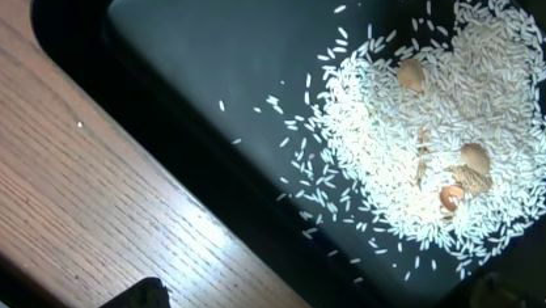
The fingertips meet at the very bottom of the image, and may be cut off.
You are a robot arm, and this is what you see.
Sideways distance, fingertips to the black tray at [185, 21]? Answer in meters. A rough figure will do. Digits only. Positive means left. +0.07
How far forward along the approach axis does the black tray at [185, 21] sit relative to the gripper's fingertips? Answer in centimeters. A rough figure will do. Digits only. 16
